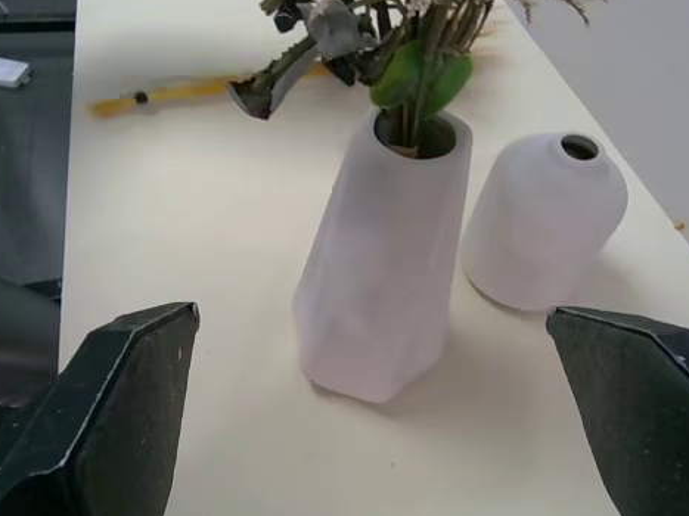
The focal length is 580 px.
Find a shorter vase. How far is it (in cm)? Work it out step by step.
Position in the image: (543, 221)
Opposite edges: (501, 304), (585, 135)
Apparent size = √((585 − 501)² + (304 − 135)²) = 189 px
True size ≈ 10.1 cm
Depth = focal length × true size / apparent size = 580 × 10.1 / 189 = 31.0 cm
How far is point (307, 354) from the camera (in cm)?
28.7
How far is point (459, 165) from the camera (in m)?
0.202
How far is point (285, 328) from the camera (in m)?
0.311
